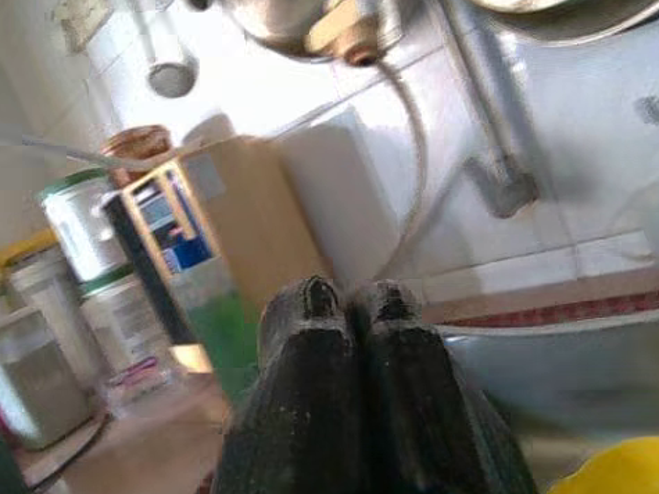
Measured in 3D, the distance from the surface at 249,194 to the surface at 425,125 is 0.220 m.
The estimated depth of the surface at 415,389 from the camera is 0.064 m.
Measured from the camera, the closer of the surface at 53,2 and the surface at 425,125 is the surface at 425,125.
The camera sees the surface at 565,300 at a depth of 0.547 m.
